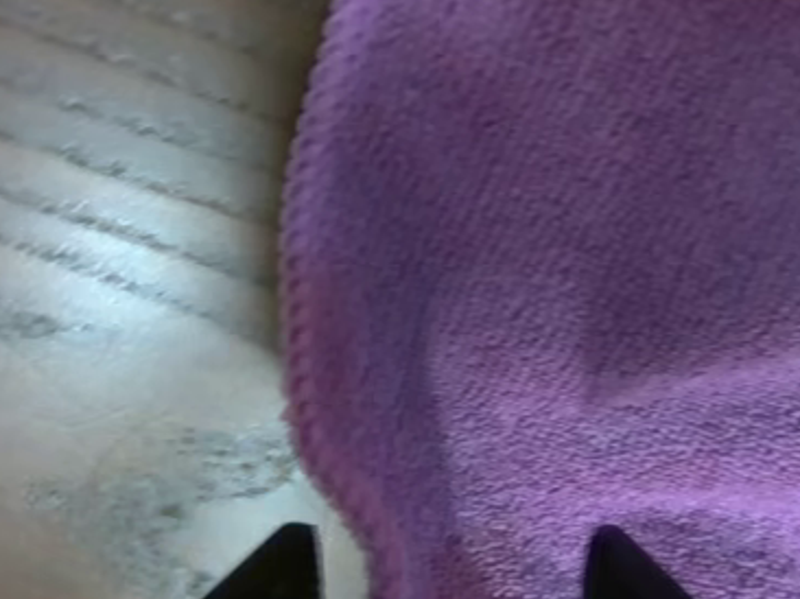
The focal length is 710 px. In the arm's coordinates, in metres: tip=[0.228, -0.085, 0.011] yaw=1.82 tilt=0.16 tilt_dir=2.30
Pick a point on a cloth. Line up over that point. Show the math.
Cloth: pixel (713, 197)
Going straight down, the gripper lands at: (425, 492)
Gap right in the picture ≈ 0.042 m
Gap up in the picture ≈ 0.044 m
Picture right, in the arm's axes = (cos(yaw), sin(yaw)) = (cos(1.82), sin(1.82)) = (-0.247, 0.969)
Picture up, in the arm's axes = (-sin(yaw), cos(yaw)) = (-0.969, -0.247)
Move = gap right × picture right + gap up × picture up = 0.042 × (-0.247, 0.969) + 0.044 × (-0.969, -0.247) = (-0.053, 0.030) m
Target = tip + move = (0.228, -0.085) + (-0.053, 0.030) = (0.175, -0.055) m
Distance to move = √((-0.053)² + 0.030²) = 0.061 m
Lined up already (within 0.02 m)? 0.061 ≥ 0.02, so no
